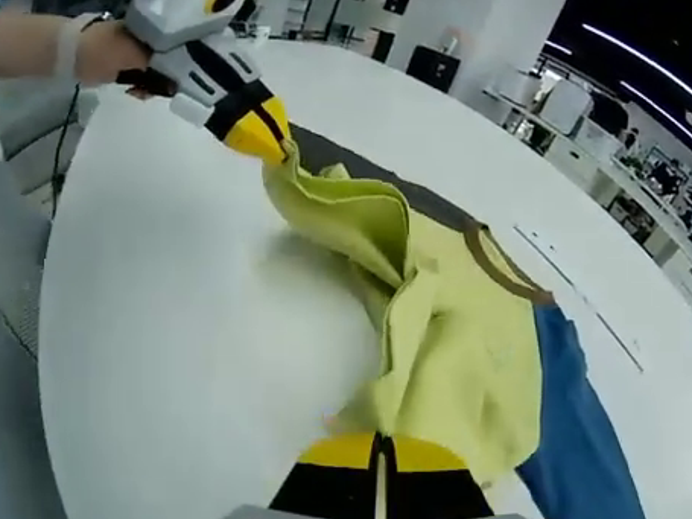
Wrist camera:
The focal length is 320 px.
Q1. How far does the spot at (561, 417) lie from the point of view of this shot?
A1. about 20.2 centimetres

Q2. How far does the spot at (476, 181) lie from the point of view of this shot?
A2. about 50.8 centimetres

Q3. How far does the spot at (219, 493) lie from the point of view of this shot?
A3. about 12.7 centimetres

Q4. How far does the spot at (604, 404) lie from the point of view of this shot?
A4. about 22.3 centimetres

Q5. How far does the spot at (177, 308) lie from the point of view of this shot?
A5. about 20.5 centimetres

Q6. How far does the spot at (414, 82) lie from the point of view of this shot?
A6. about 111.9 centimetres

